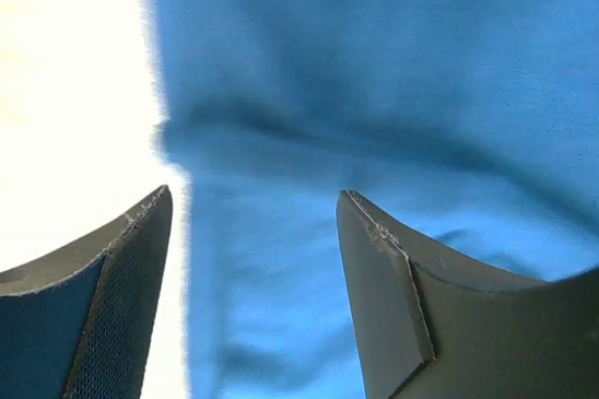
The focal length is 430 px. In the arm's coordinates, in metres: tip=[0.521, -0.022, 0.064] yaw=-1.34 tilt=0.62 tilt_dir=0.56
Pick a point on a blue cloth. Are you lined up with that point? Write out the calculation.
Blue cloth: pixel (403, 48)
Spot straight below the gripper: (281, 156)
Error right in the picture ≈ 0.047 m
Error up in the picture ≈ 0.048 m
Picture right, in the arm's axes = (cos(yaw), sin(yaw)) = (cos(-1.34), sin(-1.34)) = (0.229, -0.973)
Picture up, in the arm's axes = (-sin(yaw), cos(yaw)) = (0.973, 0.229)
Move = error right * picture right + error up * picture up = 0.047 * (0.229, -0.973) + 0.048 * (0.973, 0.229) = (0.057, -0.035) m
New position = tip + move = (0.521, -0.022) + (0.057, -0.035) = (0.578, -0.057) m
Distance to move = sqrt(0.057^2 + (-0.035)^2) = 0.067 m
Lined up (within 0.02 m)? 0.067 >= 0.02, so no
